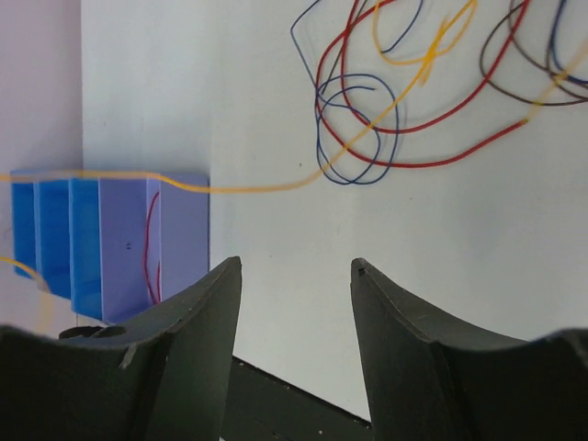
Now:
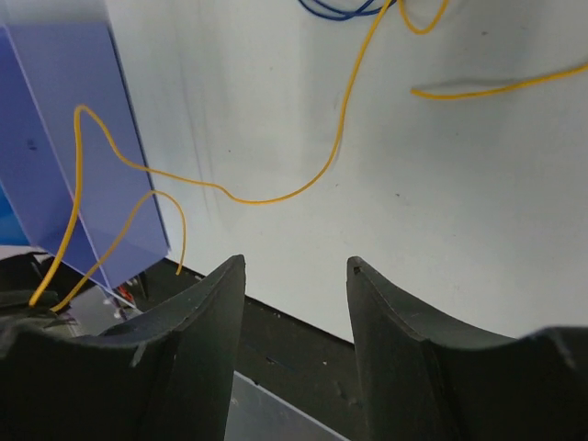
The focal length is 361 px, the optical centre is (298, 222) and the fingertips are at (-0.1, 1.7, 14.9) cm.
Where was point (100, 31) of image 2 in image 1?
[204, 180]
